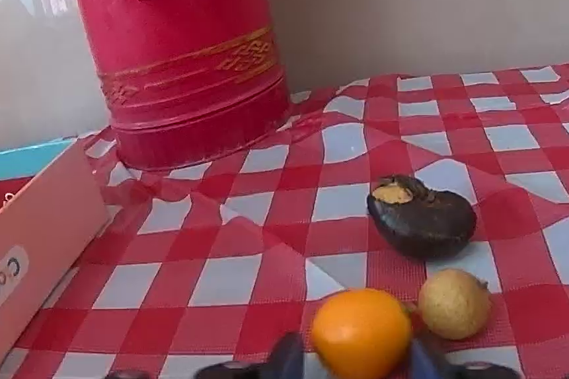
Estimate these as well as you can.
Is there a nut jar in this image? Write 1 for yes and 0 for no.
0

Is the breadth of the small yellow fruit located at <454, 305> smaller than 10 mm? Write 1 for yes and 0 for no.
0

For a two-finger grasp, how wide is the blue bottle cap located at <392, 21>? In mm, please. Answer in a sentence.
I can't spot any blue bottle cap.

